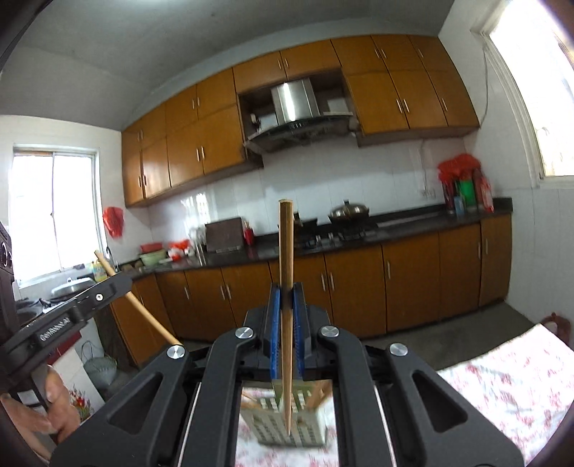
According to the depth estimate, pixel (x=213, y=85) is 1.61m from the camera.
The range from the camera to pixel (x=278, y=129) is 1.46m.
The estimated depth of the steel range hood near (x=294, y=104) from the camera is 1.54m.
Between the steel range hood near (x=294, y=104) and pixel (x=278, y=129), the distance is 0.31m.
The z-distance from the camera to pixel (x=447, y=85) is 1.16m.
